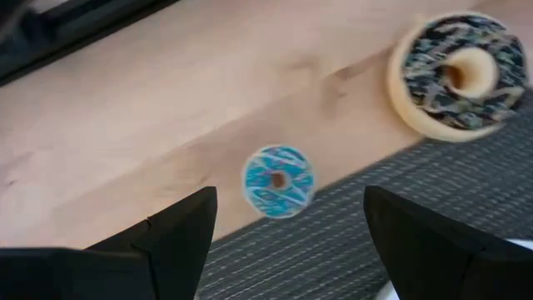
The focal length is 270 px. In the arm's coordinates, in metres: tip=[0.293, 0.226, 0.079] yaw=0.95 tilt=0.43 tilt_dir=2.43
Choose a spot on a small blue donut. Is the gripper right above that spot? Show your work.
Small blue donut: at (279, 181)
Where the gripper would land: (280, 190)
Offset right in the picture ~ 0.000 m
Offset up in the picture ~ 0.006 m
Picture right, in the arm's axes = (cos(yaw), sin(yaw)) = (cos(0.95), sin(0.95)) = (0.582, 0.813)
Picture up, in the arm's axes = (-sin(yaw), cos(yaw)) = (-0.813, 0.582)
Move = offset right * picture right + offset up * picture up = 0.000 * (0.582, 0.813) + 0.006 * (-0.813, 0.582) = (-0.005, 0.003) m
New position = tip + move = (0.293, 0.226) + (-0.005, 0.003) = (0.288, 0.229) m
Distance to move = sqrt((-0.005)**2 + 0.003**2) = 0.006 m
Lined up (within 0.02 m)? 0.006 < 0.02, so yes
